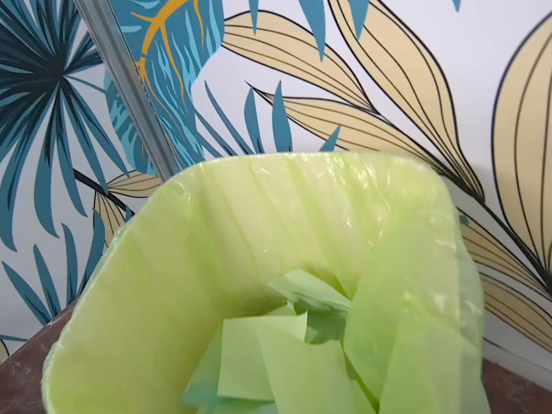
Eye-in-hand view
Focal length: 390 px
### What's farther from the viewpoint: the spot at [498, 289] or the spot at [209, 174]?
1. the spot at [498, 289]
2. the spot at [209, 174]
1. the spot at [498, 289]

### Measure how far the spot at [209, 174] and the spot at [410, 83] are from each other.
1. 10.9 inches
2. 16.3 inches
3. 7.3 inches
3. 7.3 inches

### Work out how far the spot at [264, 83] is from the camera's viewpoint.
1. 18.0 inches
2. 8.4 inches
1. 18.0 inches

